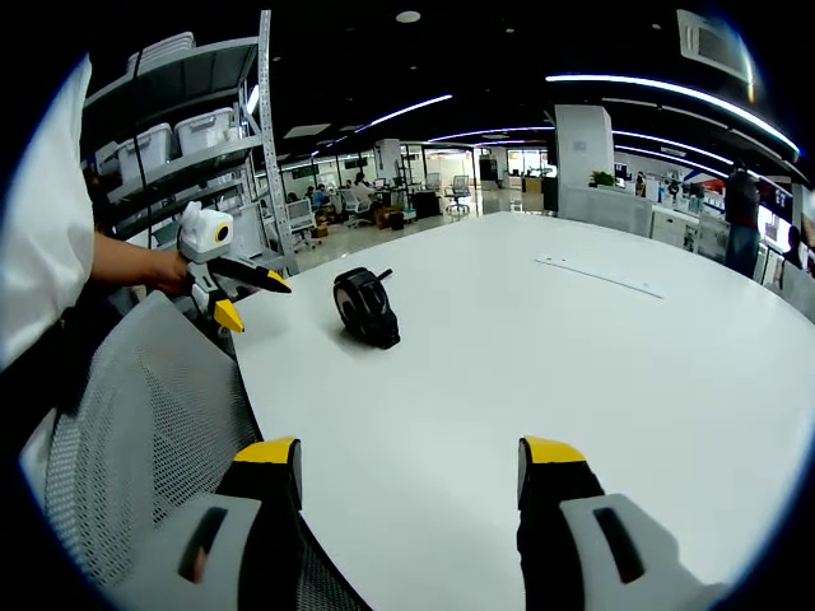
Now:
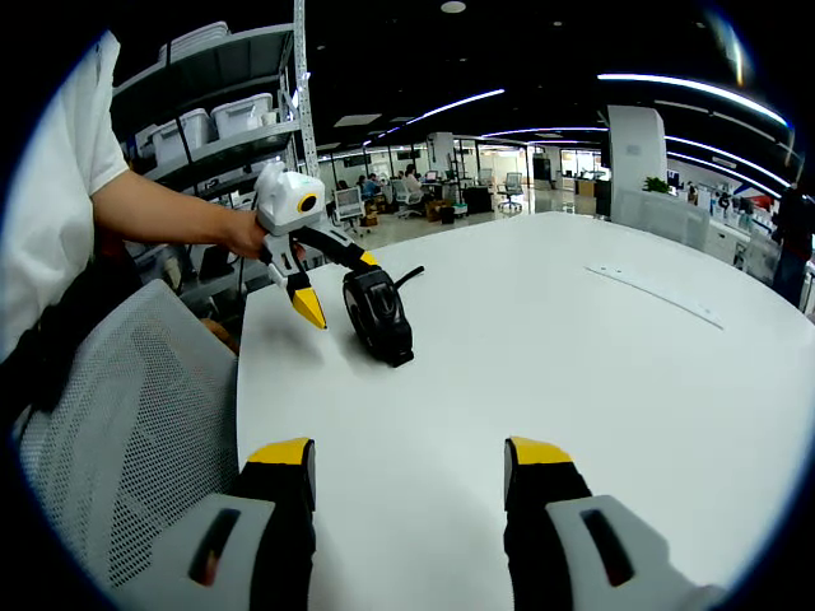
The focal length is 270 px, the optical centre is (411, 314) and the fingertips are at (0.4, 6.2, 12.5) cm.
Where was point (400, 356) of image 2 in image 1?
[391, 339]
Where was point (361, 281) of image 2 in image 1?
[353, 281]
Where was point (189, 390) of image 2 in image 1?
[199, 391]
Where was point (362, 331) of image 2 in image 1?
[354, 323]
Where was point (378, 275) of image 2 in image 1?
[367, 275]
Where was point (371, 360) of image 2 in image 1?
[364, 347]
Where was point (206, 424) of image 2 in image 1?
[223, 421]
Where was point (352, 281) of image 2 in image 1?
[344, 282]
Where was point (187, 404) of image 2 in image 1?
[200, 404]
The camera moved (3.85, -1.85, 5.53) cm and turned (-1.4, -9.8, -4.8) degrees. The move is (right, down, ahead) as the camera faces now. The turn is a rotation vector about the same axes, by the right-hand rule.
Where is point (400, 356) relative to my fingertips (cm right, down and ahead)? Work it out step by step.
Match in image 1: (391, 339)
Lens distortion: small
Corrected for the turn = (391, 339) rotated by (1.4, 9.8, 4.8) degrees = (435, 333)
Disparity in x = 435 − 400 = 35 px
Pixels from centre = 435 − 411 = 24 px
Depth = (focal length × move right − pixels from centre × move ahead) / disparity = (270 × 3.85 − 24 × 5.53) / 35 = (1039.5 − 132.72) / 35 = 906.78 / 35 = 25.9 cm
Right of the camera = (x − centre x) × depth / focal length = (400 − 411) × 25.9 / 270 = -1.1 cm
Down from the camera = (y − centre y) × depth / focal length = (356 − 314) × 25.9 / 270 = 4.0 cm
Offset = (right, down, depth) − fingertips = (-1.1, 4.0, 25.9) − (0.4, 6.2, 12.5) = (-1.5, -2.2, 13.4) cm
Would closing now pinch that exact spot? no
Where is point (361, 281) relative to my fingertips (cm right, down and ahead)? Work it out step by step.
Match in image 1: (353, 281)
Lens distortion: small
Corrected for the turn = (353, 281) rotated by (1.4, 9.8, 4.8) degrees = (403, 272)
Disparity in x = 403 − 361 = 42 px
Pixels from centre = 403 − 411 = -8 px
Depth = (focal length × move right − pixels from centre × move ahead) / disparity = (270 × 3.85 − (-8) × 5.53) / 42 = (1039.5 − (-44.24)) / 42 = 1083.74 / 42 = 25.8 cm
Right of the camera = (x − centre x) × depth / focal length = (361 − 411) × 25.8 / 270 = -4.8 cm
Down from the camera = (y − centre y) × depth / focal length = (281 − 314) × 25.8 / 270 = -3.2 cm
Offset = (right, down, depth) − fingertips = (-4.8, -3.2, 25.8) − (0.4, 6.2, 12.5) = (-5.2, -9.4, 13.3) cm
Would closing now pinch that exact spot? no
